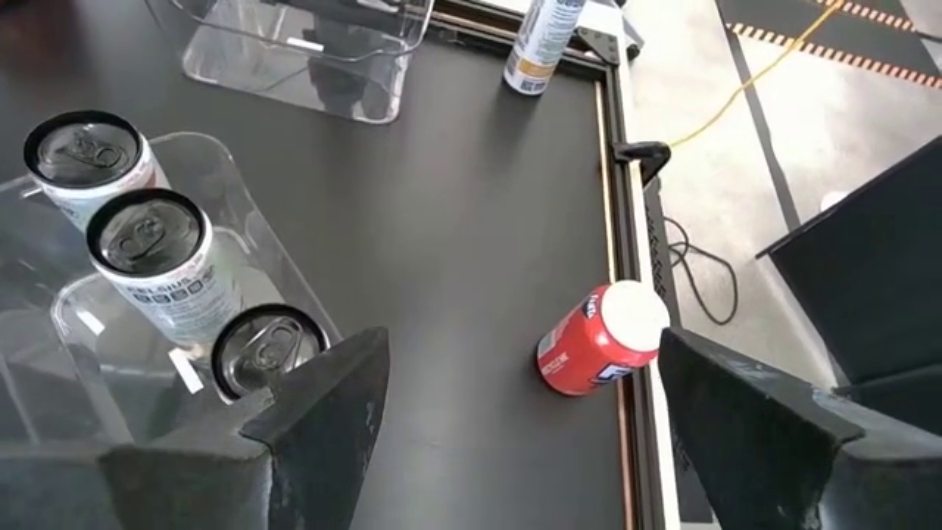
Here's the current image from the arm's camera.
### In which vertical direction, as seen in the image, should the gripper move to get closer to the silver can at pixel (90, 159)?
up

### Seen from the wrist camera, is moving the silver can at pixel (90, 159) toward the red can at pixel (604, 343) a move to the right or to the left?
right

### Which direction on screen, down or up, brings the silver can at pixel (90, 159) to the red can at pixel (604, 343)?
down

